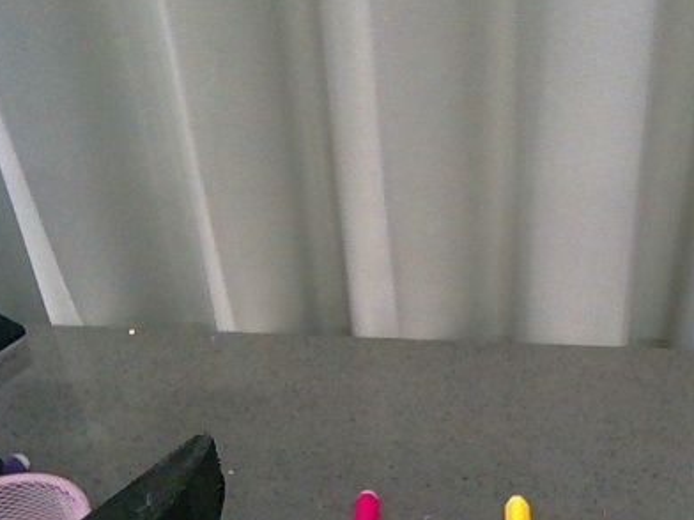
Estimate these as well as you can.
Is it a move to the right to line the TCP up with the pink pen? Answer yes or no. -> no
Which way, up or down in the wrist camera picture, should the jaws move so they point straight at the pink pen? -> down
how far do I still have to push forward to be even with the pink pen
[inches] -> 10.1
